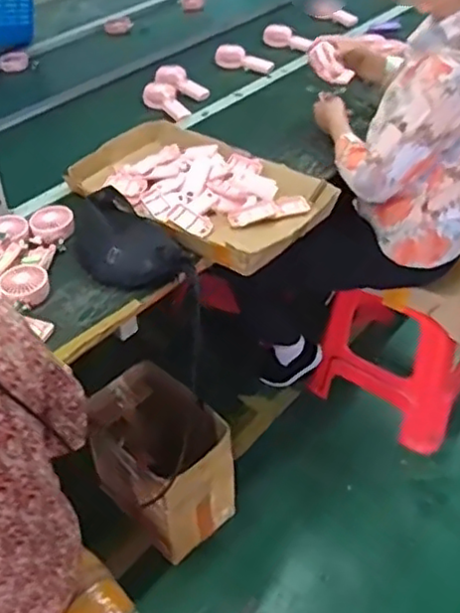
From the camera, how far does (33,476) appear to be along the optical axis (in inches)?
27.91

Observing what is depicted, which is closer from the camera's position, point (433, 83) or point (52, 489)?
point (52, 489)

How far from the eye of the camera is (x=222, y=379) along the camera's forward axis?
1.745 m

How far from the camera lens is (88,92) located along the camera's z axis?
168.5cm

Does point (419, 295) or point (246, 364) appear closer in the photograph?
point (419, 295)

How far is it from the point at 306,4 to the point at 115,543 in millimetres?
1577

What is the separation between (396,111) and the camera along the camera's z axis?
119.1cm

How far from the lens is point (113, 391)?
4.874 ft

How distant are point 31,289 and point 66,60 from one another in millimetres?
991

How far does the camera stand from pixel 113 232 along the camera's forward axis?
3.842 ft

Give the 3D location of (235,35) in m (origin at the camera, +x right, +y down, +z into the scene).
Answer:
(0.016, -0.809, 1.897)

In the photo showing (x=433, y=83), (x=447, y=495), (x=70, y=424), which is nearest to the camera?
(x=70, y=424)

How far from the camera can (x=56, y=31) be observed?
1.921m

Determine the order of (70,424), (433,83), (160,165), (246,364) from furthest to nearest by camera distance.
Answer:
(246,364) → (160,165) → (433,83) → (70,424)

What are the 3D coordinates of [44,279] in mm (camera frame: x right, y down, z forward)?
(-332, -48, 1125)

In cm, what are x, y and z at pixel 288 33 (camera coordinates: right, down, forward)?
(16.4, -77.5, 181.9)

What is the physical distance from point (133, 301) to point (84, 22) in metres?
1.311

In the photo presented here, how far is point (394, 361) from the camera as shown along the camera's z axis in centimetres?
192.2

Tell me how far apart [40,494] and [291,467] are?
1.057 meters

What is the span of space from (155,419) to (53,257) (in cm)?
47.5

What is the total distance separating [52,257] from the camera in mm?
1198

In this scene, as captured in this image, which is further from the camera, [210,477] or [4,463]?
[210,477]

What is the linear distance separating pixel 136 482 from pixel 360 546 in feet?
1.733
